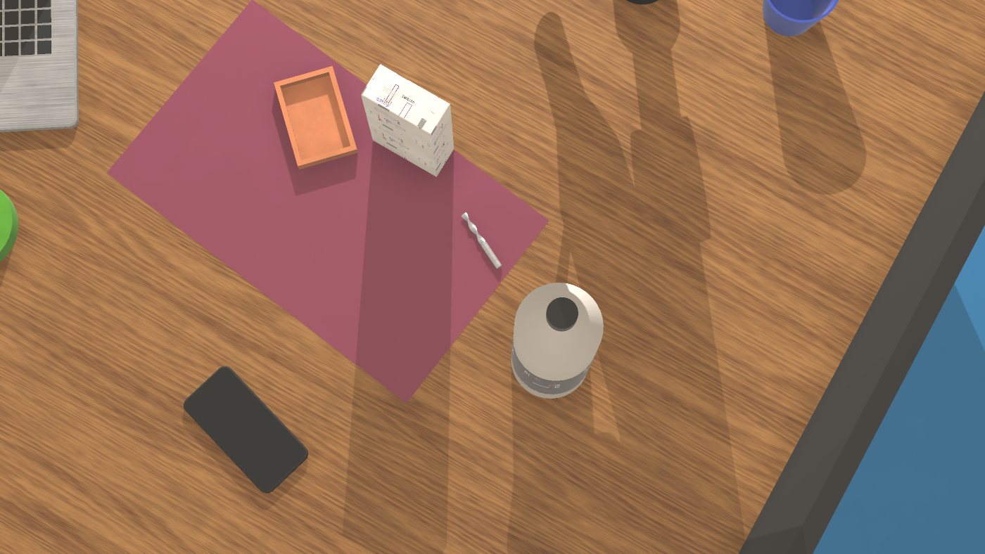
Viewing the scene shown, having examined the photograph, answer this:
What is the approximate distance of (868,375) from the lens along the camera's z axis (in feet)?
5.149

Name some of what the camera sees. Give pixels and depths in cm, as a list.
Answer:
- bottle [555, 339]: 154.5 cm

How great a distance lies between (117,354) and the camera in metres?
1.820

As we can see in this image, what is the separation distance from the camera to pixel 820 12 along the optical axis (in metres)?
1.866

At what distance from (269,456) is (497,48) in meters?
0.540

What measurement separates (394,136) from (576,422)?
0.378m

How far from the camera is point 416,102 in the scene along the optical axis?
5.555ft

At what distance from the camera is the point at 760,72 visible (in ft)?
6.183

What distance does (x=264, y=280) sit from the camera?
1.836m

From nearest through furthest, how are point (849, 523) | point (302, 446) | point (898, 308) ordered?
point (898, 308) → point (302, 446) → point (849, 523)

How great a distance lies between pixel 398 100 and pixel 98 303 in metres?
0.431

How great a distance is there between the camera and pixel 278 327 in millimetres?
1826

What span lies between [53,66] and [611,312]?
27.74 inches

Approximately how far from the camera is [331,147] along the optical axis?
6.111 feet

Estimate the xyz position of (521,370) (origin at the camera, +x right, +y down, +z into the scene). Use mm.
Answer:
(31, 99, 1707)

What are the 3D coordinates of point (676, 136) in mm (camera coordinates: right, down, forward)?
(213, -162, 1869)

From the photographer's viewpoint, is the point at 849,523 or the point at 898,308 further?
the point at 849,523

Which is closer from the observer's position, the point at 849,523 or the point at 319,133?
the point at 319,133
